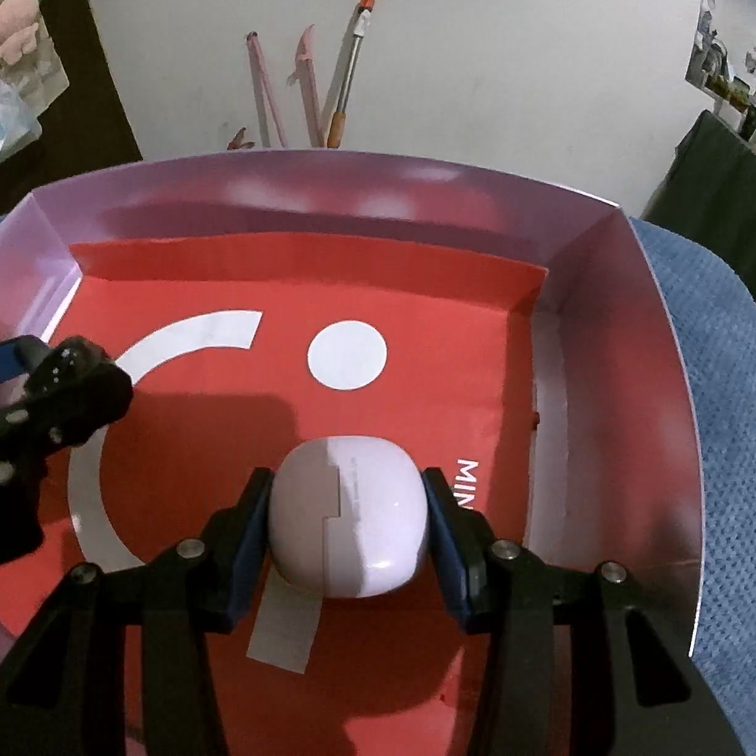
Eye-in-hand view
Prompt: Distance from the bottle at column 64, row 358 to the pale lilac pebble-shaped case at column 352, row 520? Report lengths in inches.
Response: 4.6 inches

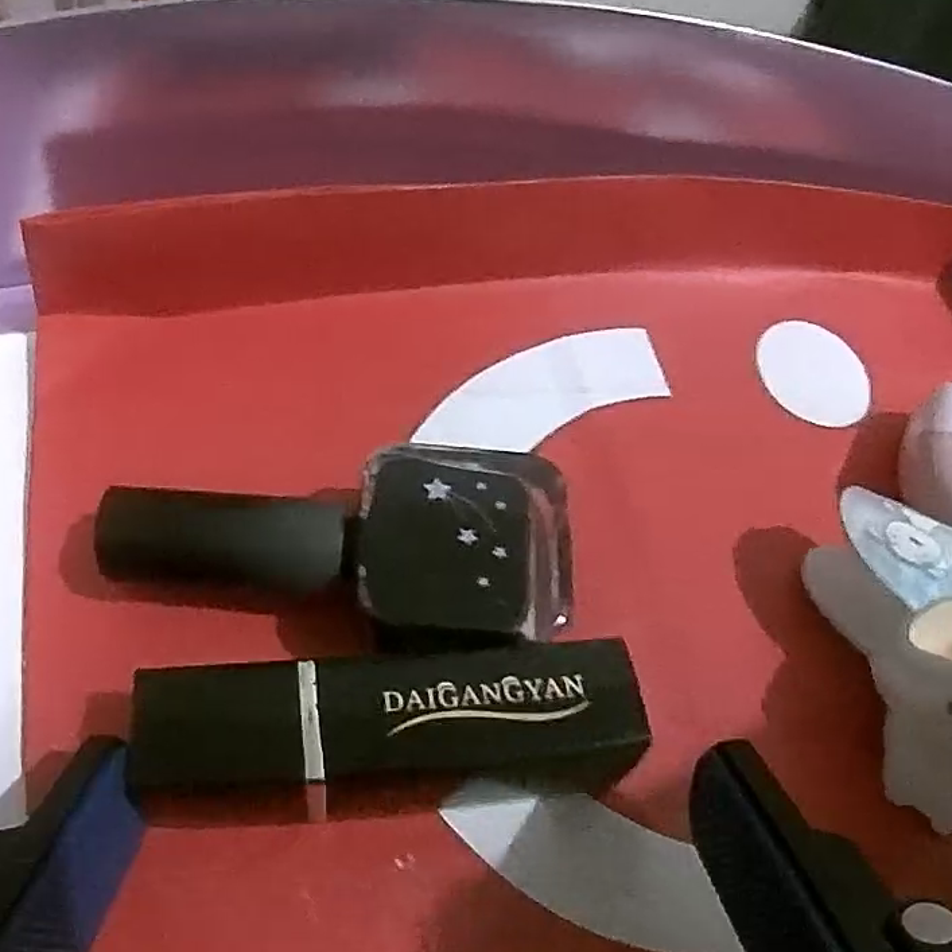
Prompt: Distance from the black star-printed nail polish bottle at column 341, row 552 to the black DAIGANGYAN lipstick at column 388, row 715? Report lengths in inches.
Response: 1.1 inches

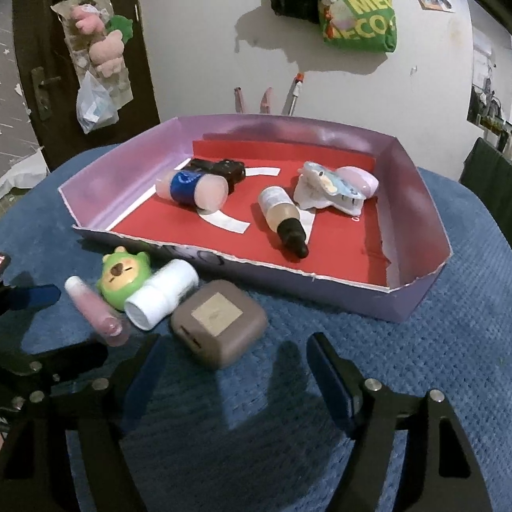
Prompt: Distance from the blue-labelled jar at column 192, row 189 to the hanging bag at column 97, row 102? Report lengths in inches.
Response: 39.1 inches

